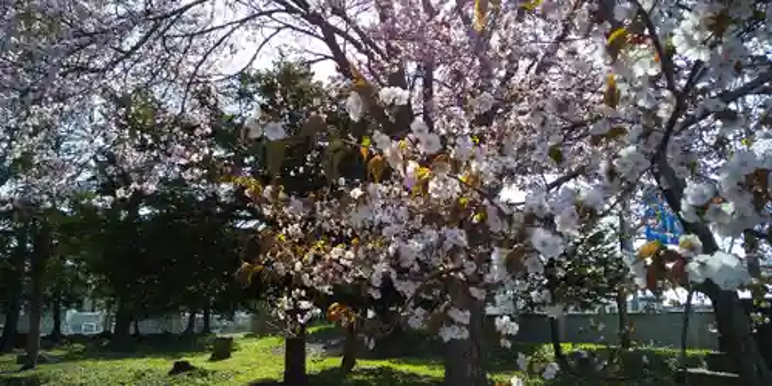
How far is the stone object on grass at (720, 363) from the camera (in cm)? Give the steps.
Endpoints: (705, 356), (737, 371)
True size: about 39.4 cm
Size in the image = sqrt((737 - 705)^2 + (371 - 356)^2) = 35 px
Focal length: about 660 px
Depth = focal length * true size / size in the image = 660 * 39.4 / 35 = 743.0 cm
